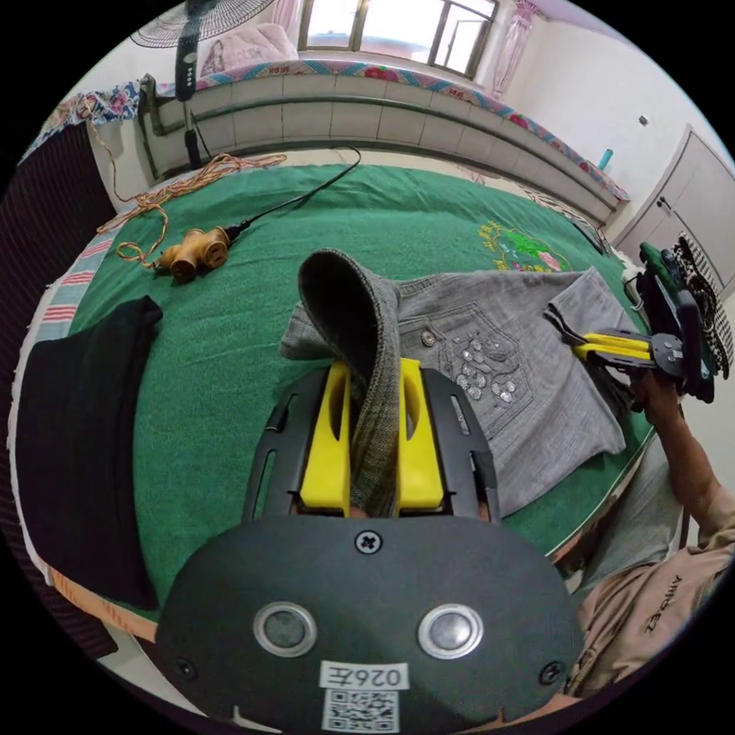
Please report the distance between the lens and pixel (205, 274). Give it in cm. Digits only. 23.7
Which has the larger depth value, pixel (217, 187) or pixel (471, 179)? pixel (471, 179)
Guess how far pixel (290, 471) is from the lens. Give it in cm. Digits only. 6.9
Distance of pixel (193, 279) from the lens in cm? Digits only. 23.1
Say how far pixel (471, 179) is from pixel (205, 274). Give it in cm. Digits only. 70.2
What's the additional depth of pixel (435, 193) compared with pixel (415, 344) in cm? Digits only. 16.5
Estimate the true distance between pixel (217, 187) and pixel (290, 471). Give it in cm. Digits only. 53.3
